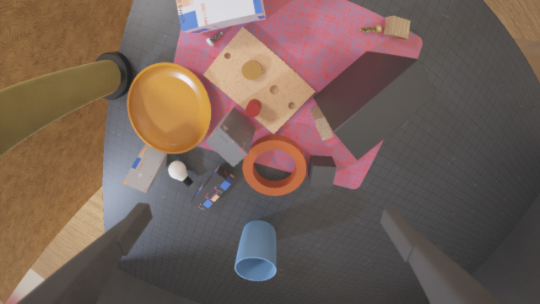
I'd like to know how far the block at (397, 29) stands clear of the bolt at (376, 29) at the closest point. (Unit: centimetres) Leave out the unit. 0.9
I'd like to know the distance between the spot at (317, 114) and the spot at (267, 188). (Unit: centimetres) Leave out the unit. 16.5
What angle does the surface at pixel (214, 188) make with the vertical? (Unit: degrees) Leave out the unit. 90
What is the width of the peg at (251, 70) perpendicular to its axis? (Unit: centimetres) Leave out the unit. 3.1
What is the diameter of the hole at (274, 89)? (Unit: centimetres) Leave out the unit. 1.5
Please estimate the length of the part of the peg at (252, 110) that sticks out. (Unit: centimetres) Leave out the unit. 2.9
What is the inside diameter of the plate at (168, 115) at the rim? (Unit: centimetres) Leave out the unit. 15.4
